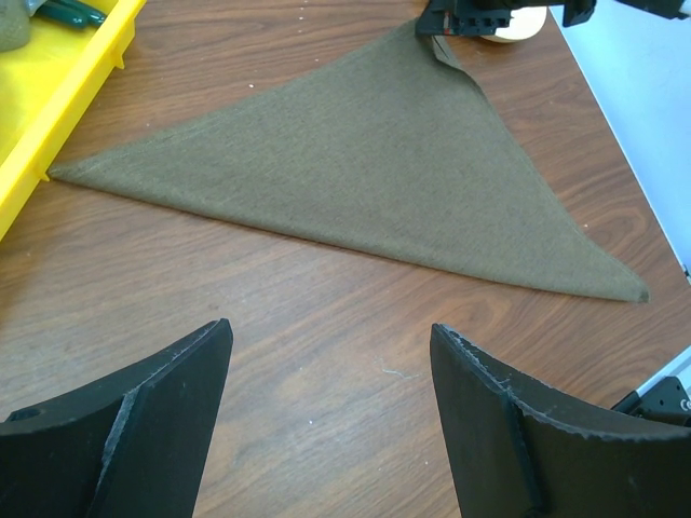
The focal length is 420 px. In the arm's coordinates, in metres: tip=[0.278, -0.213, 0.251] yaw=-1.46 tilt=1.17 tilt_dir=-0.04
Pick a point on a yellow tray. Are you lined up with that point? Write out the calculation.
Yellow tray: at (51, 78)
Going straight down, the gripper lands at: (246, 368)
Error right in the picture ≈ -0.185 m
Error up in the picture ≈ 0.237 m
Picture right, in the arm's axes = (cos(yaw), sin(yaw)) = (cos(-1.46), sin(-1.46)) = (0.111, -0.994)
Picture up, in the arm's axes = (-sin(yaw), cos(yaw)) = (0.994, 0.111)
Move = error right × picture right + error up × picture up = -0.185 × (0.111, -0.994) + 0.237 × (0.994, 0.111) = (0.215, 0.210) m
Goal = tip + move = (0.278, -0.213) + (0.215, 0.210) = (0.493, -0.003) m
Distance to move = √(0.215² + 0.210²) = 0.301 m
Lined up (within 0.02 m)? 0.301 ≥ 0.02, so no
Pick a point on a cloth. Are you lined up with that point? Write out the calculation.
Cloth: at (382, 155)
Going straight down, the gripper lands at: (246, 368)
Error right in the picture ≈ 0.129 m
Error up in the picture ≈ 0.231 m
Picture right, in the arm's axes = (cos(yaw), sin(yaw)) = (cos(-1.46), sin(-1.46)) = (0.111, -0.994)
Picture up, in the arm's axes = (-sin(yaw), cos(yaw)) = (0.994, 0.111)
Move = error right × picture right + error up × picture up = 0.129 × (0.111, -0.994) + 0.231 × (0.994, 0.111) = (0.244, -0.103) m
Goal = tip + move = (0.278, -0.213) + (0.244, -0.103) = (0.522, -0.316) m
Distance to move = √(0.244² + (-0.103)²) = 0.265 m
Lined up (within 0.02 m)? 0.265 ≥ 0.02, so no
